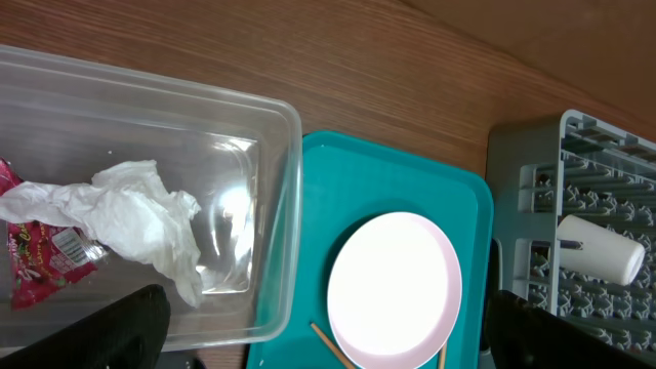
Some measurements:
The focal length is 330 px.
Give me the side offset to the pale pink plate at (395, 285), measured from the fingertips. Use cm. -> Should be 8.1 cm to the right.
from the fingertips, is the teal tray at (367, 179) under 50 cm away -> Yes.
Please find the distance between the tissue at (124, 210) and the gripper's fingertips. Use cm. -> I'd put it at 22.7 cm.
Guess how far the pale pink plate at (395, 285) is from the lens. Use cm. -> Approximately 40.9 cm.
